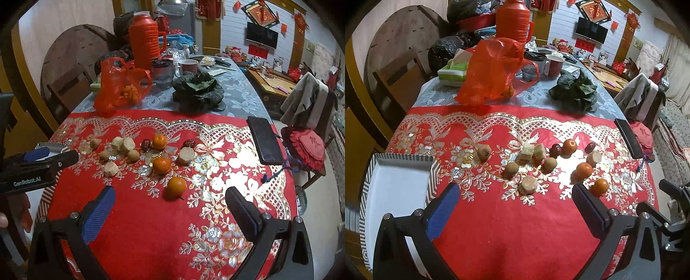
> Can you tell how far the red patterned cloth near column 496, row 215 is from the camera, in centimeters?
19.9 cm.
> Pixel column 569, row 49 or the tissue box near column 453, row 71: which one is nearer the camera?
The tissue box near column 453, row 71.
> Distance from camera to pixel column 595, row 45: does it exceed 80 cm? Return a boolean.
True
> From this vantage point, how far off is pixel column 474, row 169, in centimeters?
24.4 cm.
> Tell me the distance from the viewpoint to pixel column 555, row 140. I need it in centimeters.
30.2 cm.
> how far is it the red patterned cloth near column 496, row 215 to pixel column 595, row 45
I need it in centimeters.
345.9 cm.
